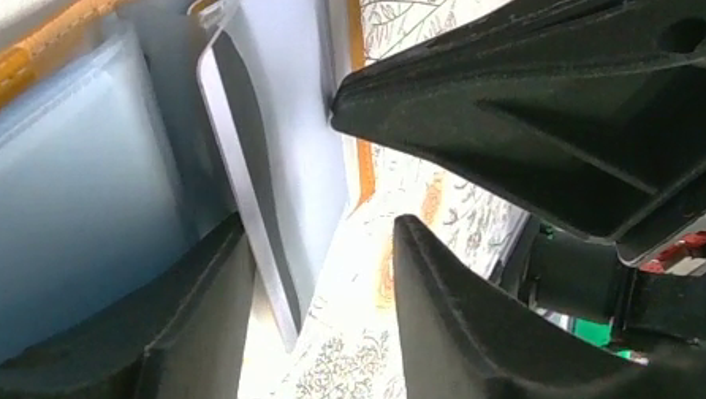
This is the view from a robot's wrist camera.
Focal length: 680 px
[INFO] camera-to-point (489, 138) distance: 17 cm.
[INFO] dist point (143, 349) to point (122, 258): 4 cm.
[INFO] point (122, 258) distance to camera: 12 cm.
